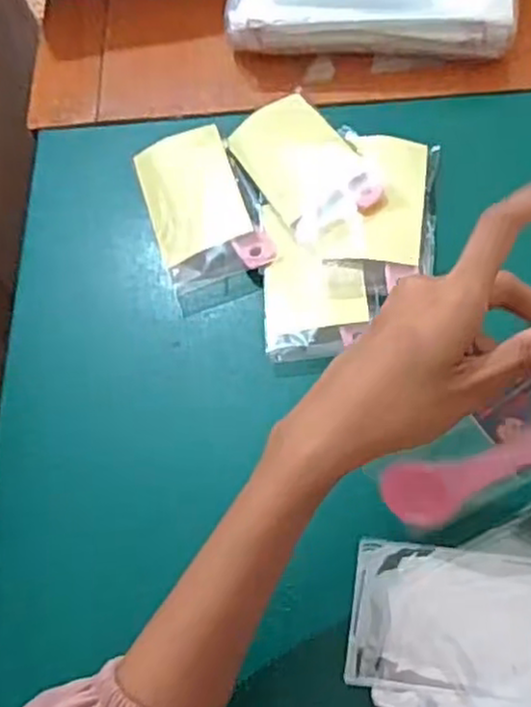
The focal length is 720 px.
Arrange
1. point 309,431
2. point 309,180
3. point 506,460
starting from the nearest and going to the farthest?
point 309,431 < point 506,460 < point 309,180

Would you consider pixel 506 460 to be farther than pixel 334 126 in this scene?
No

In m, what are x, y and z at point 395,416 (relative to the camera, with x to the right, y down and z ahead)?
(0.051, 0.025, 0.274)

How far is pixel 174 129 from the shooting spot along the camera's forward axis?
0.508m

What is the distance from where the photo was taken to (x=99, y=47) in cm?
56.7

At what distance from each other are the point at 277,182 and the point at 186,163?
0.064 meters

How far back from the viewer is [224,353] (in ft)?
1.502

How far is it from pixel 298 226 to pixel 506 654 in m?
0.274

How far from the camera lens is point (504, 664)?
1.077 ft

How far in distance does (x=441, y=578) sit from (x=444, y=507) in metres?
0.042

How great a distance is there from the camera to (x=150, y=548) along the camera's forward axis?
1.426 feet

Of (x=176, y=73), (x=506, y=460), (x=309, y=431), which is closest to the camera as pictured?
(x=309, y=431)

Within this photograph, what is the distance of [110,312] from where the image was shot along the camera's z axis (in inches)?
18.43

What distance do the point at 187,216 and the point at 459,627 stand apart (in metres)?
0.297

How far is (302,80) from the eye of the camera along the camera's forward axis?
1.693 ft

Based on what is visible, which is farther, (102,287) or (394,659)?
(102,287)

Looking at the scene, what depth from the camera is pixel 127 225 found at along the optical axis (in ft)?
1.590

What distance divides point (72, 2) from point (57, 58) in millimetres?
51

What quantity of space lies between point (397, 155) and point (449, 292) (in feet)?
0.671

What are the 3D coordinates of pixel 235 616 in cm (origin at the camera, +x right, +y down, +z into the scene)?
(-1.2, 10.9, 29.0)

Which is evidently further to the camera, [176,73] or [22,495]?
[176,73]

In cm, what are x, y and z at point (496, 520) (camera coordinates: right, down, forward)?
(12.3, 8.9, 36.1)

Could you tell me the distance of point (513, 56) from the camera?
1.616 feet
